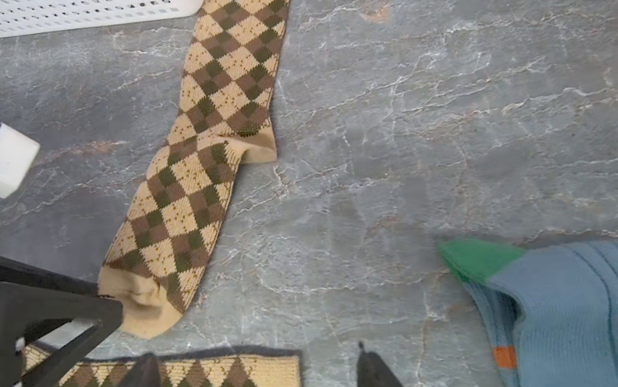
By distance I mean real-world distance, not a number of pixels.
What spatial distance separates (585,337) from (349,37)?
0.705 ft

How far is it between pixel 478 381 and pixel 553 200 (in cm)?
10.6

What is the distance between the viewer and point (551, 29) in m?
0.264

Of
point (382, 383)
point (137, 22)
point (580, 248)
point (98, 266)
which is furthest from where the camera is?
point (137, 22)

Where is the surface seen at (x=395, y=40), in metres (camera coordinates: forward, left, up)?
(0.273, -0.061, 0.105)

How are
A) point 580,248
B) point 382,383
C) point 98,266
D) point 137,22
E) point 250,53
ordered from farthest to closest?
point 137,22, point 250,53, point 98,266, point 580,248, point 382,383

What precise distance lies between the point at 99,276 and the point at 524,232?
0.901 ft

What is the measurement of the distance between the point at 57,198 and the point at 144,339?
0.131m

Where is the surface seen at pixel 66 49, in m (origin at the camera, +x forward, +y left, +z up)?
(0.306, 0.228, 0.126)

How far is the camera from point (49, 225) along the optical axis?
266 mm

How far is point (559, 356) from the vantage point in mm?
208

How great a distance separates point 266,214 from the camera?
0.824 ft

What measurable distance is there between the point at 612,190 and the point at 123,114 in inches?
13.12

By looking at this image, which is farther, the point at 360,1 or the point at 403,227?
the point at 360,1

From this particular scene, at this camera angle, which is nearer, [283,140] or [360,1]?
[283,140]

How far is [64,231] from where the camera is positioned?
0.862 ft

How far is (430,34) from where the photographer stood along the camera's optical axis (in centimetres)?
27.2

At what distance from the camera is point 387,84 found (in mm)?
266

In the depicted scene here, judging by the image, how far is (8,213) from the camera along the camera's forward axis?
0.892ft

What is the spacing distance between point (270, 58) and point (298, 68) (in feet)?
0.076

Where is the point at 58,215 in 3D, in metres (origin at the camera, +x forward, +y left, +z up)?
(0.266, 0.200, -0.017)

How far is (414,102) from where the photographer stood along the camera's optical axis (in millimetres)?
260

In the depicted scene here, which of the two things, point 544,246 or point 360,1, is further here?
point 360,1
